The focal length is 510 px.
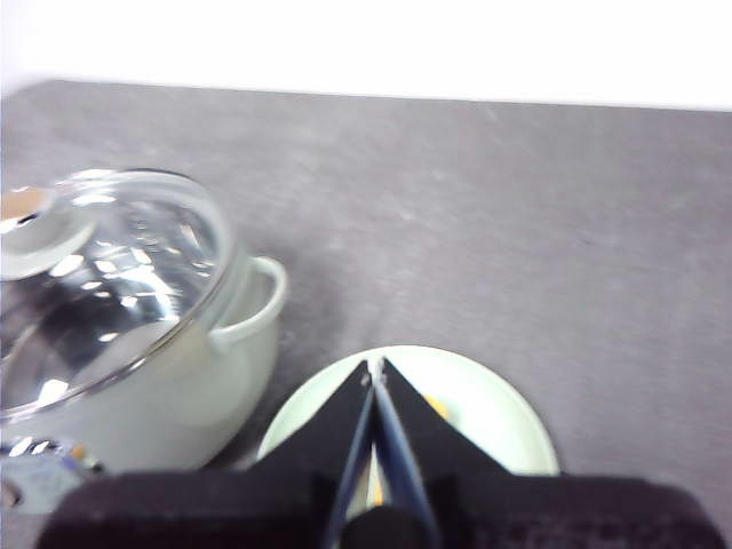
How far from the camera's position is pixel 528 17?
657mm

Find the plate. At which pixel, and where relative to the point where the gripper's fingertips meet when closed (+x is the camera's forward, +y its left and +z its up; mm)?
(492, 400), offset (250, -87, -69)

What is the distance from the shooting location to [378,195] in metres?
0.614

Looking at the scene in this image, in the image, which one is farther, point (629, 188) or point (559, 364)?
point (629, 188)

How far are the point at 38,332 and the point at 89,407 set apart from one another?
0.616ft

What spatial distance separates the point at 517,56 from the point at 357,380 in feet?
2.258

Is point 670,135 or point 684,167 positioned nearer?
point 684,167

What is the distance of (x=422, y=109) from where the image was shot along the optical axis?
75.0cm

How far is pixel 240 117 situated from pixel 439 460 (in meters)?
0.797

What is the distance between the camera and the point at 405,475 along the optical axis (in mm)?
86

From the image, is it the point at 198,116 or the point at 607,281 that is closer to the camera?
the point at 607,281

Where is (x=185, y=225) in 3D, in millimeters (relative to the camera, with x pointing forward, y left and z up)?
(430, 158, 39)

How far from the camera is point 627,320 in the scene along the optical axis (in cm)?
44.0

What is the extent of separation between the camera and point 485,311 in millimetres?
465

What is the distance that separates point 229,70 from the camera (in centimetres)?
86.1

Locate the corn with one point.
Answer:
(438, 405)

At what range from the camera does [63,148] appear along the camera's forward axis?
792 mm

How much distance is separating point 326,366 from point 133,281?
18.8cm

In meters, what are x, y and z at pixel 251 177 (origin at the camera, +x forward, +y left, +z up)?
(0.674, 0.162, 0.125)
